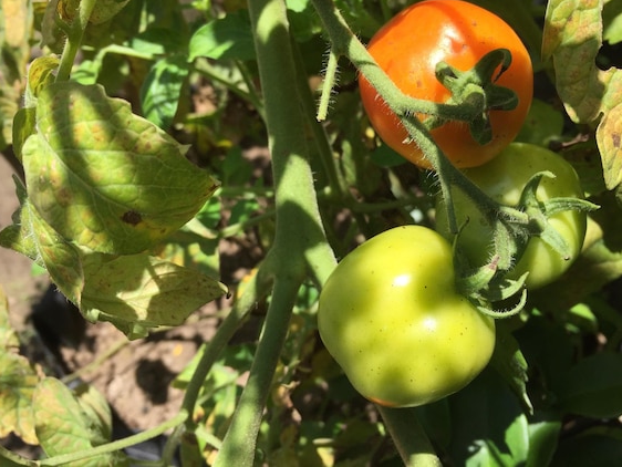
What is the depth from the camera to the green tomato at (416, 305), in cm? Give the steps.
Opposite edges: (360, 244), (446, 396)
Actual span across the line of sight: about 5.7 cm
Apparent span = sqrt((446 - 360)^2 + (396 - 244)^2) = 175 px
Focal length: about 700 px
Distance = focal length * actual span / apparent span = 700 * 5.7 / 175 = 22.8 cm
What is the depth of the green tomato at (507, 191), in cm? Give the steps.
Opposite edges: (464, 170), (565, 272)
Actual span across the line of sight: about 5.3 cm
Apparent span = sqrt((565 - 464)^2 + (272 - 170)^2) = 144 px
Distance = focal length * actual span / apparent span = 700 * 5.3 / 144 = 25.8 cm
